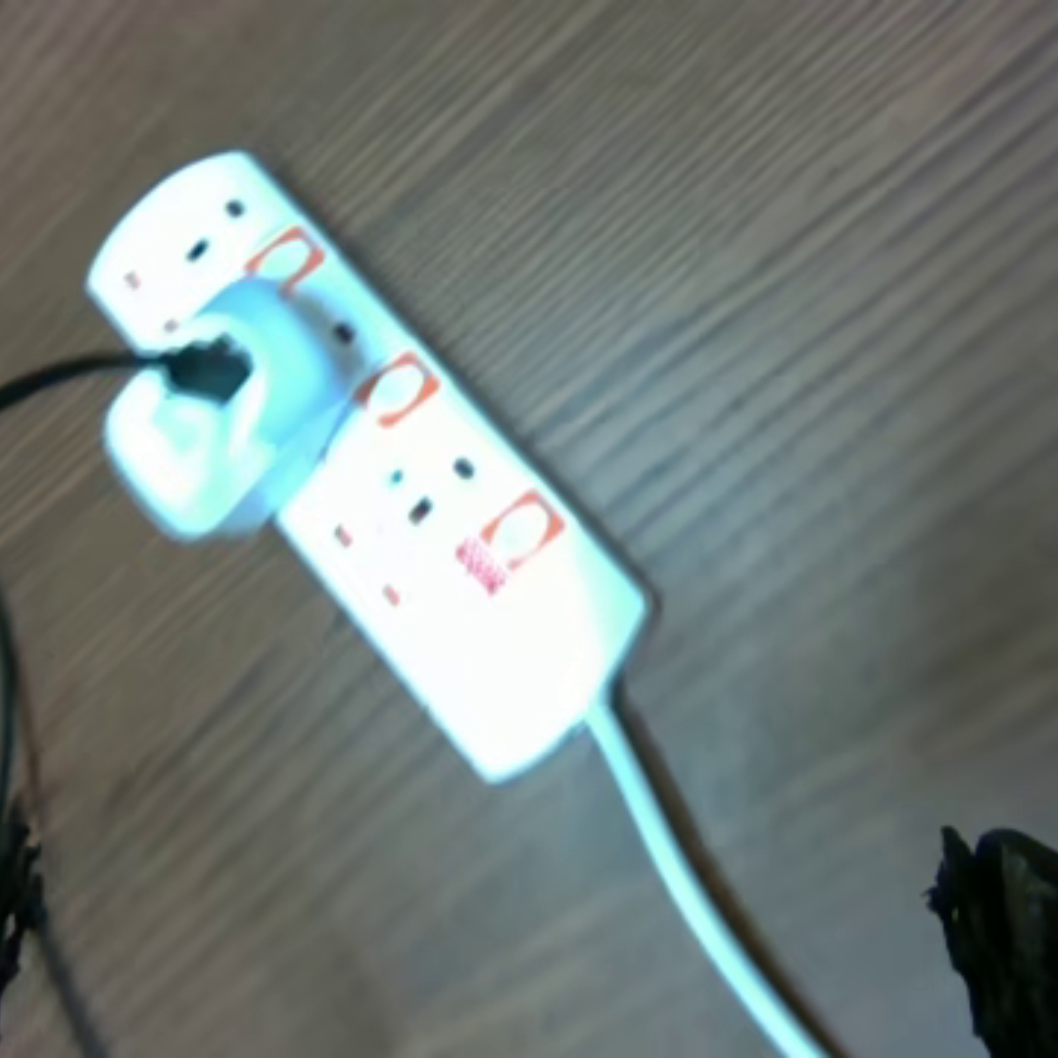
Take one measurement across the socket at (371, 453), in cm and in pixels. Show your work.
True size ≈ 6.8 cm
Edges: (280, 529), (456, 383)
Apparent size = √((456 − 280)² + (529 − 383)²) = 229 px
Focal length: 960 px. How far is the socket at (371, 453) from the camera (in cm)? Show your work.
Depth = focal length × true size / apparent size = 960 × 6.8 / 229 = 28.5 cm
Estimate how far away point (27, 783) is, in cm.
34.0
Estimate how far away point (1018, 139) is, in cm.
25.2
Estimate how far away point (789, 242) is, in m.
0.27
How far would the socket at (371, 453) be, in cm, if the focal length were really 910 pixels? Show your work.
Depth = focal length × true size / apparent size = 910 × 6.8 / 229 = 27.0 cm
